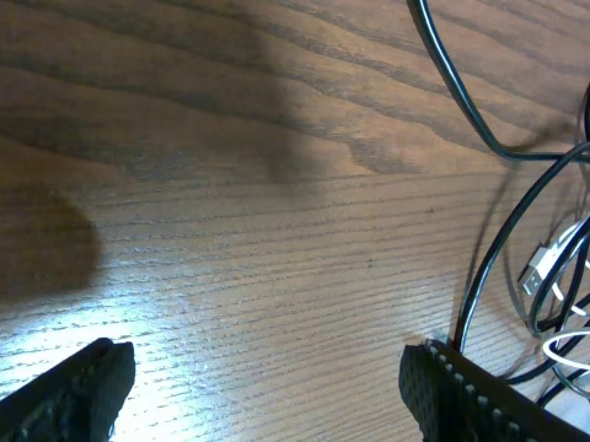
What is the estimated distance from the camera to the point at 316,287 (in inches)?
6.01

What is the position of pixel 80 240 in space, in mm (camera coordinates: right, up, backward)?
(-58, -5, -103)

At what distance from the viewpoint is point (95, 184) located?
0.10 m

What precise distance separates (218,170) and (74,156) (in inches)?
1.58

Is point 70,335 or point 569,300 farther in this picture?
point 569,300

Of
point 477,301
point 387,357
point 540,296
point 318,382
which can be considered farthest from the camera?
point 540,296

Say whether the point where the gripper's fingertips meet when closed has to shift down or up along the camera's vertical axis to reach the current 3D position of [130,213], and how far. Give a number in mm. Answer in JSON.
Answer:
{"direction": "up", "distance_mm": 36}

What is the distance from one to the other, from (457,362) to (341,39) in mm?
107

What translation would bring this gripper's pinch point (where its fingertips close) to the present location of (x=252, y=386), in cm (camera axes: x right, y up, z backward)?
(-0.9, -2.7, -5.1)

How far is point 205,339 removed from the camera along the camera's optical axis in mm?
131

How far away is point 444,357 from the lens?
86 mm

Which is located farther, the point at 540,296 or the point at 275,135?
the point at 540,296

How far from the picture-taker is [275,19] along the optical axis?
4.80 inches

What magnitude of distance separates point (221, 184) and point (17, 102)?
57 mm

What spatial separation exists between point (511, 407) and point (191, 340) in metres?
0.09

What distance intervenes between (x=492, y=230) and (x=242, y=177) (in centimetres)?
14.6

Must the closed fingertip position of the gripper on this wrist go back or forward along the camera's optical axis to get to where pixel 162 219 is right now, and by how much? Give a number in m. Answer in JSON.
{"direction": "forward", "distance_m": 0.020}

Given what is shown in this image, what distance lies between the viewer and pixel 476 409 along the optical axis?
0.07 meters

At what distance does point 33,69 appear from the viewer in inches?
3.55

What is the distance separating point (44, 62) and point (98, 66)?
12 mm

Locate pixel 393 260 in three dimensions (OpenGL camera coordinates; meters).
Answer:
(0.042, -0.017, -0.174)

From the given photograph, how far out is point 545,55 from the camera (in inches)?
8.06

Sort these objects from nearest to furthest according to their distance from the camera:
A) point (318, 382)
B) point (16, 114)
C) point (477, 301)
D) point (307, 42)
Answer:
1. point (16, 114)
2. point (307, 42)
3. point (318, 382)
4. point (477, 301)

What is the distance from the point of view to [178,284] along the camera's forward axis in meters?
0.12

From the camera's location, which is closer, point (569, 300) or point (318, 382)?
point (318, 382)

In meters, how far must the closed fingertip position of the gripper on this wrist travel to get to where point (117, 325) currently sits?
0.05

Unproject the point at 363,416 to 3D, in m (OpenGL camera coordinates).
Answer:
(0.031, -0.090, -0.185)
